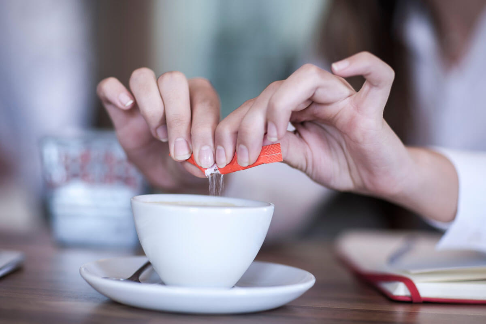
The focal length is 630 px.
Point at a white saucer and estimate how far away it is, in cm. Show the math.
Position in the image: (197, 301)
Edges: (81, 275), (312, 285)
Size in pixels = √((312 − 81)² + (285 − 275)²) = 231 px
Actual size ≈ 13.6 cm
Distance from the camera = focal length × actual size / size in pixels = 630 × 13.6 / 231 = 37.1 cm
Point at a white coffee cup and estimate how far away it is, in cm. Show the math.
Position in the image: (200, 237)
Edges: (137, 232), (262, 240)
Size in pixels = √((262 − 137)² + (240 − 232)²) = 125 px
Actual size ≈ 7.7 cm
Distance from the camera = focal length × actual size / size in pixels = 630 × 7.7 / 125 = 38.8 cm
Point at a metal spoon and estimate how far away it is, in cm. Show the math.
Position in the image: (134, 275)
Edges: (103, 278), (151, 265)
Size in pixels = √((151 − 103)² + (278 − 265)²) = 50 px
Actual size ≈ 3.4 cm
Distance from the camera = focal length × actual size / size in pixels = 630 × 3.4 / 50 = 42.8 cm
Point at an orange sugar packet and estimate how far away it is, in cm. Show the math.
Position in the image: (234, 166)
Edges: (199, 169), (281, 153)
Size in pixels = √((281 − 199)² + (169 − 153)²) = 84 px
Actual size ≈ 5.7 cm
Distance from the camera = focal length × actual size / size in pixels = 630 × 5.7 / 84 = 42.8 cm
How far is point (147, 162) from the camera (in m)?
0.60
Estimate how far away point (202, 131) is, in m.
0.45
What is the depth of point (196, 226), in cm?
37.8
